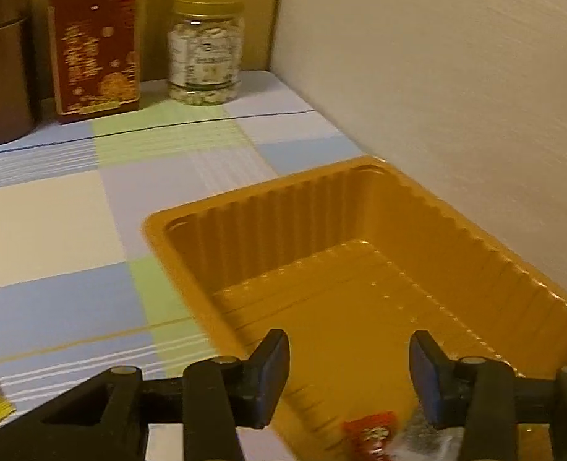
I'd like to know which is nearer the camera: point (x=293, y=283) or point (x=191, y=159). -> Point (x=293, y=283)
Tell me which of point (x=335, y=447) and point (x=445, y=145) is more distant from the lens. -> Point (x=445, y=145)
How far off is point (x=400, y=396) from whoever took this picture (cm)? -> 27.8 cm
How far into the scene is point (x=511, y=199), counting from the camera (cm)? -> 36.2 cm
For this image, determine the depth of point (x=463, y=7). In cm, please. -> 35.9 cm
